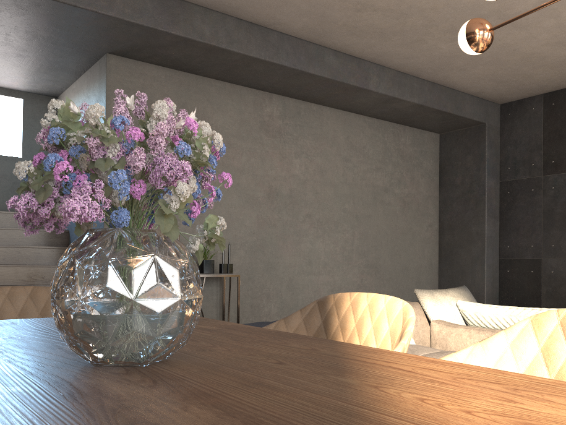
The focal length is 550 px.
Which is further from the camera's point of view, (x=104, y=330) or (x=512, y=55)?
(x=512, y=55)

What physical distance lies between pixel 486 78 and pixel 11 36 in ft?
15.9

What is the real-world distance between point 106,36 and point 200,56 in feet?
2.65

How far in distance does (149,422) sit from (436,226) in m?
7.38

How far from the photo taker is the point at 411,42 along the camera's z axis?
211 inches

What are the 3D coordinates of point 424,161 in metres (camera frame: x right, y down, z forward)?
(1.92, -0.69, 7.44)

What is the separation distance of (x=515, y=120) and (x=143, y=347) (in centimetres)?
722

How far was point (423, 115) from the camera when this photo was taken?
676cm

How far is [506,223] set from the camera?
277 inches

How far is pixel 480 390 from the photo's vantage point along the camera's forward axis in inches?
24.5

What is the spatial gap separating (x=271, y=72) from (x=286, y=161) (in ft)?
3.43

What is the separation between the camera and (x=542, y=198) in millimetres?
6681

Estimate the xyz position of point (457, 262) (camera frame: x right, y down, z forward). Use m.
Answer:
(2.34, 0.67, 7.24)

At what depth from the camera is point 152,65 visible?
5.21m

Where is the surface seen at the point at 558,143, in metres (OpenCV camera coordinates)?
(3.31, -0.83, 6.58)

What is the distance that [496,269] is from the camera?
7.03m

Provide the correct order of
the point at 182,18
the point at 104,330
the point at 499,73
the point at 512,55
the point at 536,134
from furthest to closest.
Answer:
the point at 536,134, the point at 499,73, the point at 512,55, the point at 182,18, the point at 104,330

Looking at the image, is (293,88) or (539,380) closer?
(539,380)

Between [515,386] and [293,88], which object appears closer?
[515,386]

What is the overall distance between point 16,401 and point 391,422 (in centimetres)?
38

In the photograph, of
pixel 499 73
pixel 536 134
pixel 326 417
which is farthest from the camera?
pixel 536 134

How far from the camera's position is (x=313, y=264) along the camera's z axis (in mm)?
6189

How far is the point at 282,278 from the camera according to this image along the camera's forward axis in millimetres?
5914
